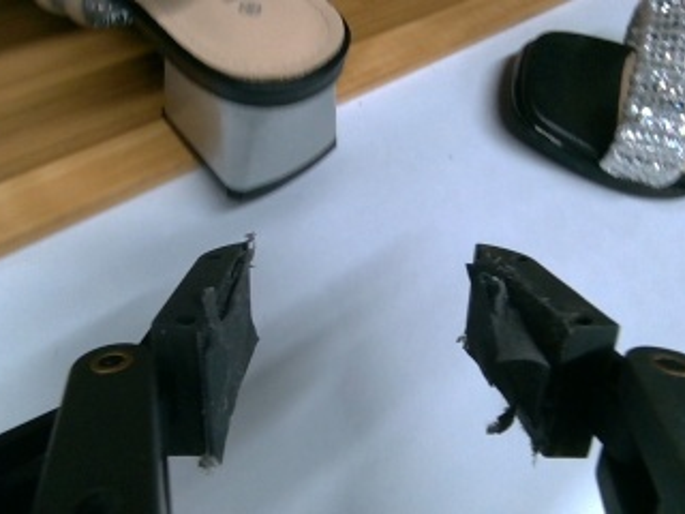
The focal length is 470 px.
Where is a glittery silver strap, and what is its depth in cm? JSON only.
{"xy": [675, 37], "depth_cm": 19.5}
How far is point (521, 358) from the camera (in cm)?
7.7
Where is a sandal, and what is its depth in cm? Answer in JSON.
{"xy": [630, 110], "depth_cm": 19.1}
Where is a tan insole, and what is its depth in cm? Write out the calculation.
Location: (264, 39)
Edge pixels: (174, 40), (341, 40)
Size in the image = 341 - 174 = 167 px
True size: about 4.7 cm
Depth = focal length * true size / size in the image = 470 * 4.7 / 167 = 13.2 cm
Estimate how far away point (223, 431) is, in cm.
8.2
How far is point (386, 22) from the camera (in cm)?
23.2
